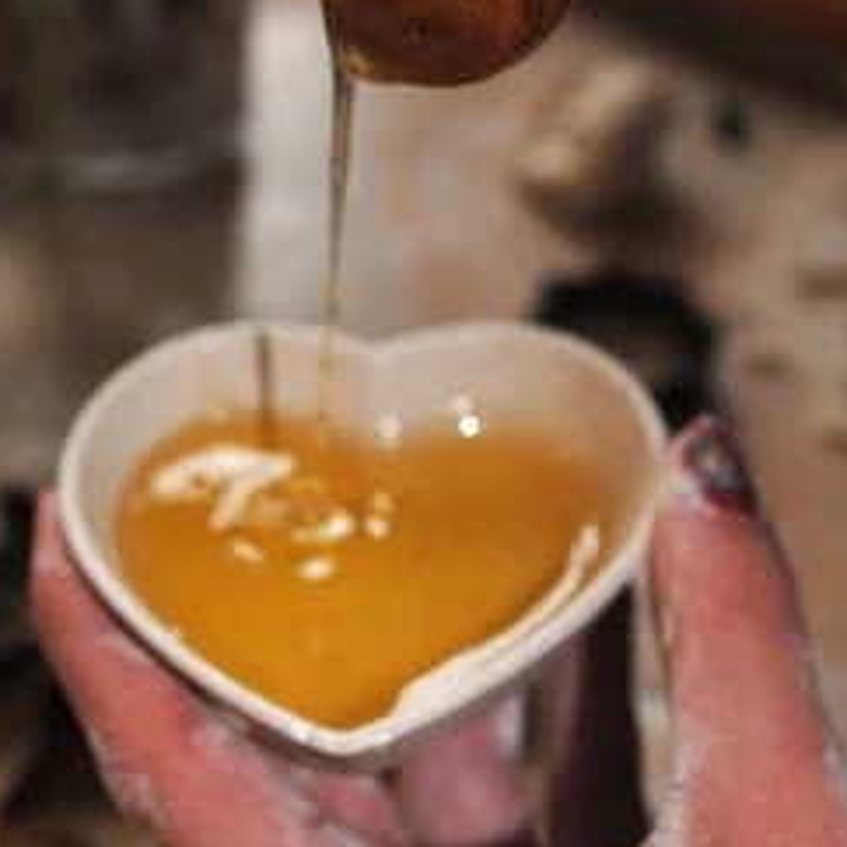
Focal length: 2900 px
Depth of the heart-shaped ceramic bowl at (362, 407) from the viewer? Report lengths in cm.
52.1
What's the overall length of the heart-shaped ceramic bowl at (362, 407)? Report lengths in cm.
10.4
